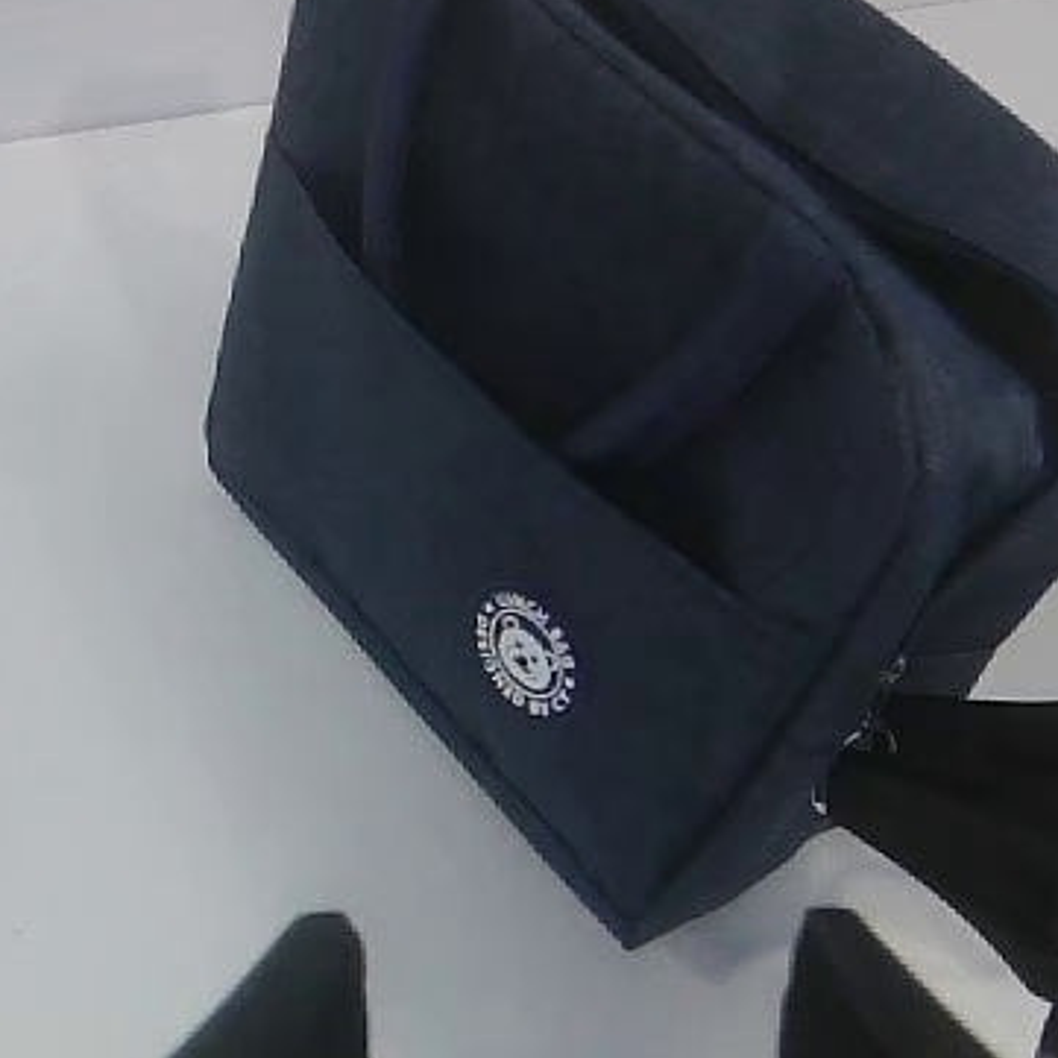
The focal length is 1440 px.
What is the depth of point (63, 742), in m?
0.391
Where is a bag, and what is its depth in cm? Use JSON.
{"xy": [690, 373], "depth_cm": 29.4}
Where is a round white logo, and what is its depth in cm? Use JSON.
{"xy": [529, 655], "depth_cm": 36.0}
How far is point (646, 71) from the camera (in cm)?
28.6
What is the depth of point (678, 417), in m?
0.300
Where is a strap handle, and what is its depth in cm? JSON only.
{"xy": [631, 432], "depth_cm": 30.9}
